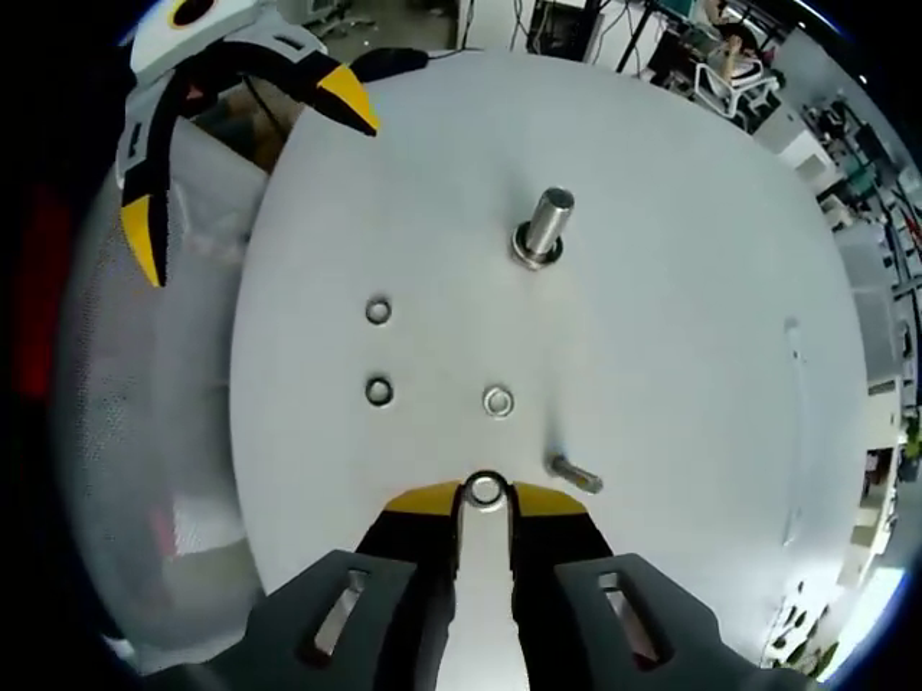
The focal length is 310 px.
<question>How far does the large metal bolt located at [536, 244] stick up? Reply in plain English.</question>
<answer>In this pose, the height of the large metal bolt located at [536, 244] is 0.066 metres.</answer>
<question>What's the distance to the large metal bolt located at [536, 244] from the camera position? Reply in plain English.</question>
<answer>Along the camera's viewing axis, the large metal bolt located at [536, 244] is 0.182 metres out.</answer>
